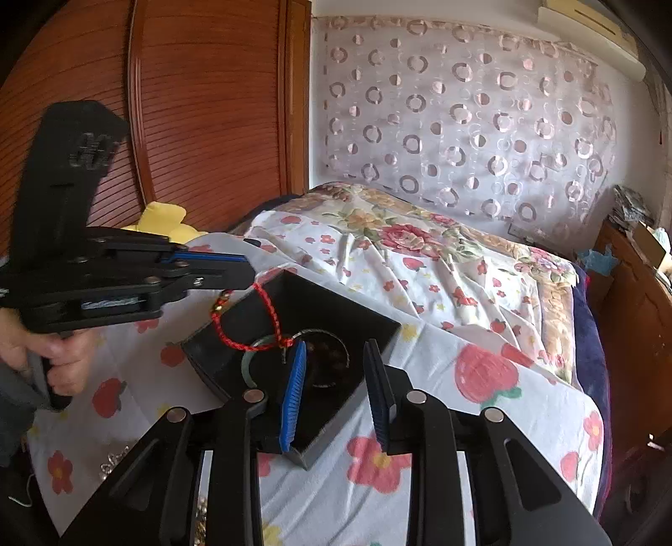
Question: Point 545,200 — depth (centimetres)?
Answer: 128.0cm

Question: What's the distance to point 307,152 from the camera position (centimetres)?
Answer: 207.6cm

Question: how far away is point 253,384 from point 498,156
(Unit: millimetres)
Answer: 1898mm

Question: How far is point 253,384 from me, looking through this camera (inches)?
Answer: 8.0in

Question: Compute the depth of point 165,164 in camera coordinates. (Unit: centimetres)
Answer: 66.6cm

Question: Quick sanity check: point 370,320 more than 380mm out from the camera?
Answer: nope

